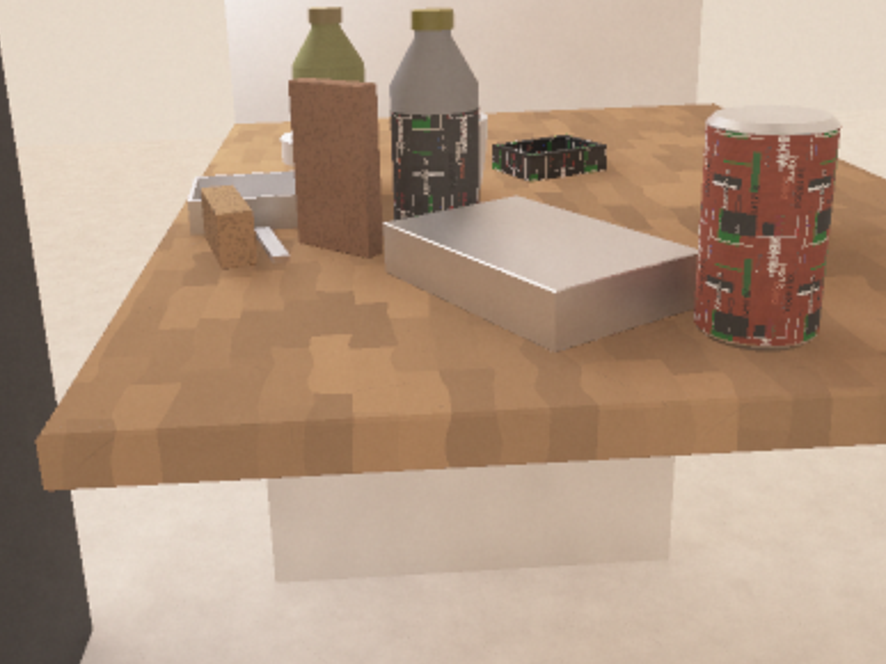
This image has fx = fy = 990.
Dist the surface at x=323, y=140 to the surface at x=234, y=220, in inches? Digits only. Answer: 3.4
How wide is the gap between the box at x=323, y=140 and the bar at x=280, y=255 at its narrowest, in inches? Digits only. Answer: 0.6
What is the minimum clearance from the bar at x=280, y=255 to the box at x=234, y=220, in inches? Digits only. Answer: 0.4
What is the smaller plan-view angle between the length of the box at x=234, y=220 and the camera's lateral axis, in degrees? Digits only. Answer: 69
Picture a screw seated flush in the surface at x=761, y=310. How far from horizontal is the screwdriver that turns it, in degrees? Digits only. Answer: 0
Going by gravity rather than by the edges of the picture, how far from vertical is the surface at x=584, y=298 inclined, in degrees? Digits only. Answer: 1
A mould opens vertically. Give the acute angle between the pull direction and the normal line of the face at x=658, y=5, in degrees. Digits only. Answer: 90
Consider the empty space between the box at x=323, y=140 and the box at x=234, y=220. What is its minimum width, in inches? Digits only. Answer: 1.5
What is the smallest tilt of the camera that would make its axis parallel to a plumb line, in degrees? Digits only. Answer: 68
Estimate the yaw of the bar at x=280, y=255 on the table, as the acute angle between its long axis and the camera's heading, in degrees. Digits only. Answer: 20
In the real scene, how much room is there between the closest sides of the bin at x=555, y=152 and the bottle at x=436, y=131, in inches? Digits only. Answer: 6.7
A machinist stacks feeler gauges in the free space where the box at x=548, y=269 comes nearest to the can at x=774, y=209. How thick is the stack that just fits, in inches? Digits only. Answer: 0.4
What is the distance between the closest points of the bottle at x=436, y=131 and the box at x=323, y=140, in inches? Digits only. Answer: 0.6
